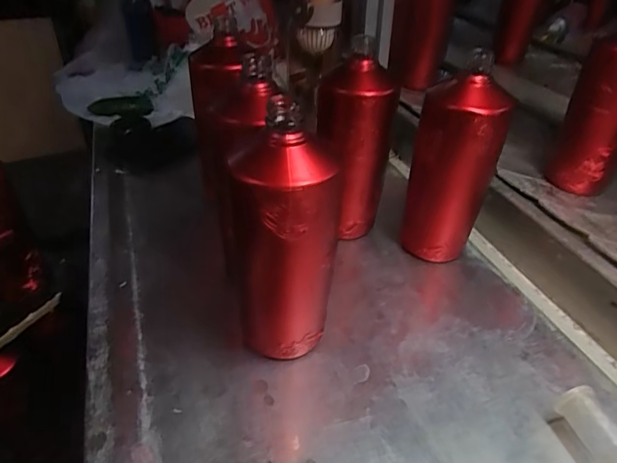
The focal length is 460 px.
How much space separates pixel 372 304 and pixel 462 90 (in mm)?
229

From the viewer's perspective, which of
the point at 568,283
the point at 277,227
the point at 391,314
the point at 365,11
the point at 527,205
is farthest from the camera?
the point at 365,11

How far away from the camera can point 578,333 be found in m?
0.486

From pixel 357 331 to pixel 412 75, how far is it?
0.647m

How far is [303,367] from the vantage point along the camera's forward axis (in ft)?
1.299

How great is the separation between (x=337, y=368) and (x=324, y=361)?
1.4 centimetres

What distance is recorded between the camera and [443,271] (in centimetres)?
52.4

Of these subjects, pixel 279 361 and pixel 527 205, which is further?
pixel 527 205

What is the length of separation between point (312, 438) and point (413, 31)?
2.456 feet

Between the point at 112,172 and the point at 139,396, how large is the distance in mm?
376

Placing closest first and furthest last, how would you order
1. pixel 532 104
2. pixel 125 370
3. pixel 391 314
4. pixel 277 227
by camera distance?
pixel 277 227, pixel 125 370, pixel 391 314, pixel 532 104

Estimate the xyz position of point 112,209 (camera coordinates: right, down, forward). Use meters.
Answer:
(-0.253, -0.029, 0.591)

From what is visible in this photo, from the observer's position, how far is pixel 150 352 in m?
0.402

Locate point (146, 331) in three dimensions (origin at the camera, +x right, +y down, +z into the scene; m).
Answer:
(-0.149, 0.092, 0.420)

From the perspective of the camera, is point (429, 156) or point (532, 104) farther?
point (532, 104)

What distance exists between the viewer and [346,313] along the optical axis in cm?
45.0

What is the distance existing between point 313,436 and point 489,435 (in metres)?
0.137

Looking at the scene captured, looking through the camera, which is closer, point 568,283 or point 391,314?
point 391,314

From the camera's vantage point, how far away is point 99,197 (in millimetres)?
595

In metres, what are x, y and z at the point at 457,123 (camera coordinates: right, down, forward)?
(0.142, -0.103, 0.436)

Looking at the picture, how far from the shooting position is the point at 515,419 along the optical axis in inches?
14.42

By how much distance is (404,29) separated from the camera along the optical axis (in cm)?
83.0

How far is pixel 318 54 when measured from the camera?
0.731 metres
